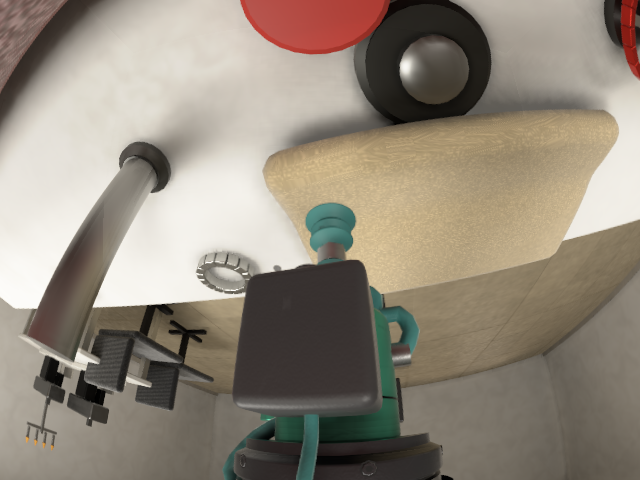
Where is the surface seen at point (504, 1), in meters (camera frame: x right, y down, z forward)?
(0.128, -0.165, 0.109)

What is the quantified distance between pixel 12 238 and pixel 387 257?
2.172 feet

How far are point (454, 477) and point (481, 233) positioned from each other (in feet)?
20.324

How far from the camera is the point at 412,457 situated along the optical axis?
0.154 feet

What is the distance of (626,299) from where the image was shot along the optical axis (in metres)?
2.074

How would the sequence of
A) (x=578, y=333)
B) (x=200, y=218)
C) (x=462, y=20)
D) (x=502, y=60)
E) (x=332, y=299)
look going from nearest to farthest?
(x=332, y=299), (x=462, y=20), (x=502, y=60), (x=200, y=218), (x=578, y=333)

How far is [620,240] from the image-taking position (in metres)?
1.502

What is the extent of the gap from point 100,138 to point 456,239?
13.95 inches

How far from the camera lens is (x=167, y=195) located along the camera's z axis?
246 mm

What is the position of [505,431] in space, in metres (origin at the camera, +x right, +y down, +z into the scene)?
(3.774, 3.896, 3.754)

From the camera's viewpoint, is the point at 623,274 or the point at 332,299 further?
the point at 623,274

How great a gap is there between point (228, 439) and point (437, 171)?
722.6 centimetres

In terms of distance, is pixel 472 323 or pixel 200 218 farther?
pixel 472 323

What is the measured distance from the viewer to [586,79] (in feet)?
0.437

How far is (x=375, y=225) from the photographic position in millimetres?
232

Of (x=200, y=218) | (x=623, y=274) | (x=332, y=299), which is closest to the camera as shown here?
(x=332, y=299)

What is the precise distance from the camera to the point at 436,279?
29.8 centimetres

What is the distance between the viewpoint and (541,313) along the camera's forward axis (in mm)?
2527

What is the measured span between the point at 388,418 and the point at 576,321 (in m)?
5.425

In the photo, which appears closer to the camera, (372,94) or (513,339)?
(372,94)

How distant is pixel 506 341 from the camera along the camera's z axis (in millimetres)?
3194

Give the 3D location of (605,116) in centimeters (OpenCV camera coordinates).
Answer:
(23.8, -10.3, 12.3)

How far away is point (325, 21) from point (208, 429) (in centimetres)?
740.7
